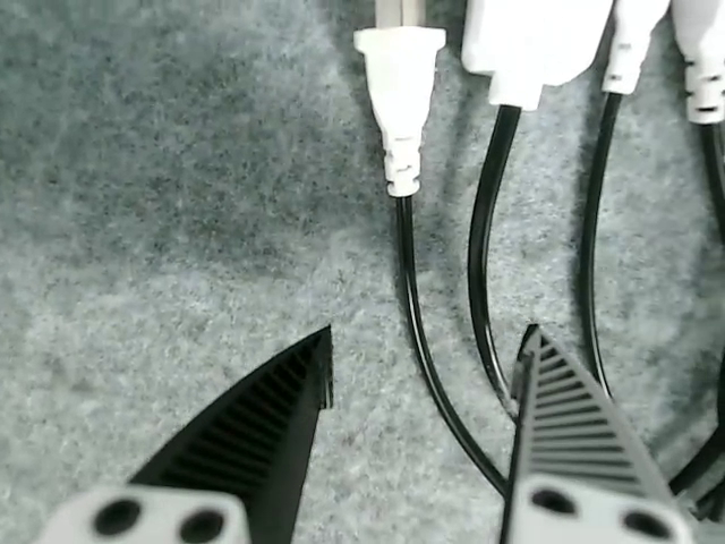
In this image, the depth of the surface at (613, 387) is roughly 15.2 cm.
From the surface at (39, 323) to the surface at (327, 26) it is 11.1 cm.
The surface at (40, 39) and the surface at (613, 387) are 18.1 cm apart.
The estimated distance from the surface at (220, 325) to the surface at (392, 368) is 5.0 cm.
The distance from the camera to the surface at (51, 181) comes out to 13.3 cm.
